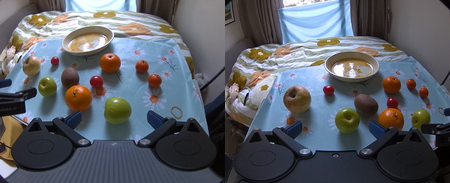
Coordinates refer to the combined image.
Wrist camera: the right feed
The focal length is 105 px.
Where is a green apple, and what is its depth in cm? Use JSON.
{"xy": [346, 120], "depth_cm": 19.6}
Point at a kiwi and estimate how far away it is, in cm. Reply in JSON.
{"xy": [365, 103], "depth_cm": 23.2}
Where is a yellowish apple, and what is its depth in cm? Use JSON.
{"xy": [297, 99], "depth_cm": 22.8}
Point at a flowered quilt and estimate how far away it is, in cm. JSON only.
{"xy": [266, 56], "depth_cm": 96.4}
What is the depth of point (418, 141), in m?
0.066
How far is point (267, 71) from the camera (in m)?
0.842
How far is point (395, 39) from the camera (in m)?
1.076
